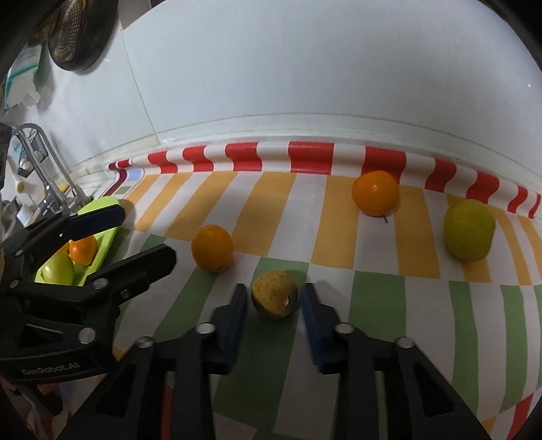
Say which is more distant from the camera: the surface at column 275, row 130 or the surface at column 304, row 399. Return JSON. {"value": "surface at column 275, row 130"}
From the camera, how far is the spotted fruit near column 274, row 299 in m? Return JSON. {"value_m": 0.110}
Which is nearest the camera out of the surface at column 298, row 70 and the surface at column 346, row 314? Return JSON. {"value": "surface at column 346, row 314"}
distance the surface at column 334, row 266 and the spotted fruit near column 274, row 299
Answer in m. Return JSON. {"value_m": 0.054}
